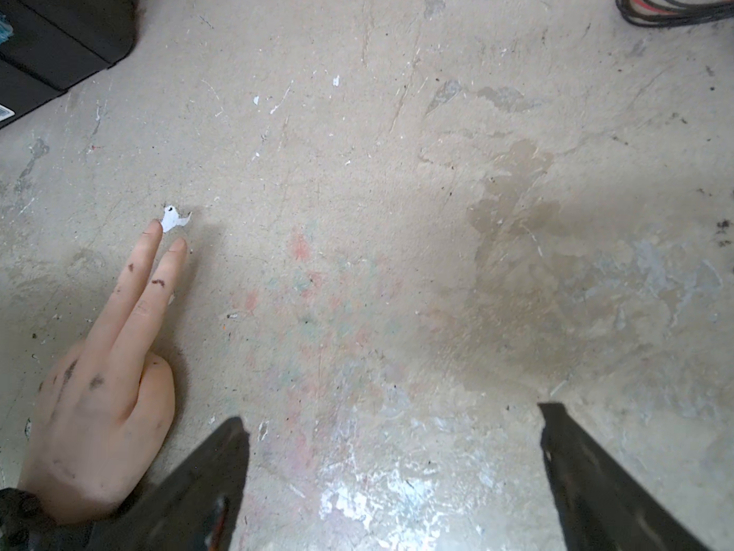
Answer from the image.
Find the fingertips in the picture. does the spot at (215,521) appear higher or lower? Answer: The spot at (215,521) is lower in the picture.
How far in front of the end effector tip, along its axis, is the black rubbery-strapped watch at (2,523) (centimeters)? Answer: 3.3 cm or so.
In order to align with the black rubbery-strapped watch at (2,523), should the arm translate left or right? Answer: Going by the photo, left.
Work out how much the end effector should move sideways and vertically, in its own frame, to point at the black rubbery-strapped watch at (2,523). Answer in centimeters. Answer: It's 19.5 cm to the left and 10.9 cm down.
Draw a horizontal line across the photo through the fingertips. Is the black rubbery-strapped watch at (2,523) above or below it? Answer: In the photo, the black rubbery-strapped watch at (2,523) is below the fingertips.
